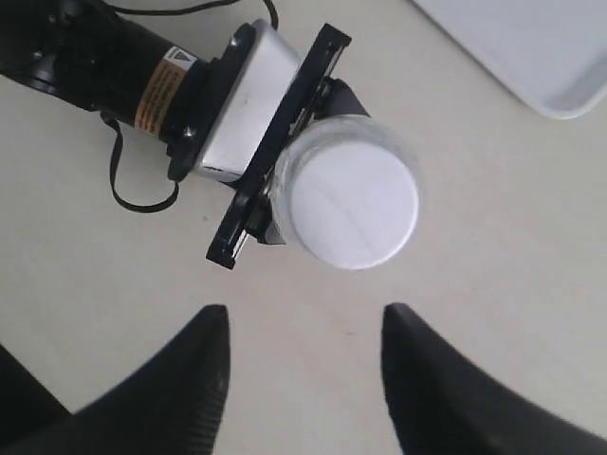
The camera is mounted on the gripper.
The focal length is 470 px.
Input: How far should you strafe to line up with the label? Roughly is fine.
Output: left by 3 in
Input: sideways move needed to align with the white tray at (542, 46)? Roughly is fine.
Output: right by 8 in
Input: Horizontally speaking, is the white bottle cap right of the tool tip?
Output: yes
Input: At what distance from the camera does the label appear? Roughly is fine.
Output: 11 in
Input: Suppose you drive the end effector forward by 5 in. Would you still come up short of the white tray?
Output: yes
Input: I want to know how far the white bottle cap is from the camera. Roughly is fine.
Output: 6 in
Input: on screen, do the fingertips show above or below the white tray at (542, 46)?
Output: below
